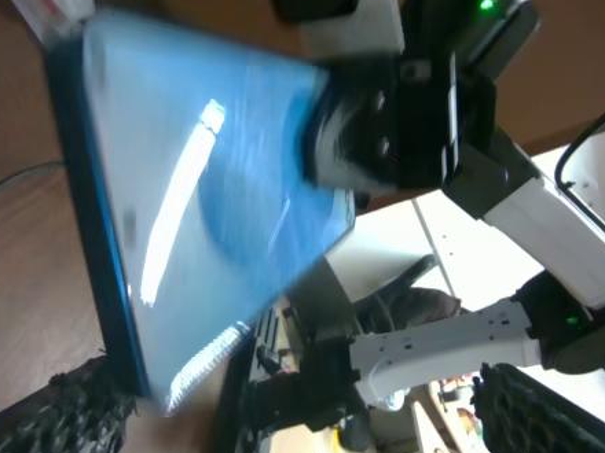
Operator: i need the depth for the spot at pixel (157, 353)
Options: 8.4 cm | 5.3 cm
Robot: 8.4 cm
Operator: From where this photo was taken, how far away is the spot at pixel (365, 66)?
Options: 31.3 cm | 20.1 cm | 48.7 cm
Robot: 20.1 cm
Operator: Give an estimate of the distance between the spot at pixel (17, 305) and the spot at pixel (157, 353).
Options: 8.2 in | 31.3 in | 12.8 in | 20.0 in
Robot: 12.8 in
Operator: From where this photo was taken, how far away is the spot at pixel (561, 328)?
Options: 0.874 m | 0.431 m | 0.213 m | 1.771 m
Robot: 0.431 m
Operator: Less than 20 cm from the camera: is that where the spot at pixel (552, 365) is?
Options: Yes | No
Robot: No
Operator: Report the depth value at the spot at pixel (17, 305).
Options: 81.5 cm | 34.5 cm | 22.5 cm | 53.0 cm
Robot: 34.5 cm
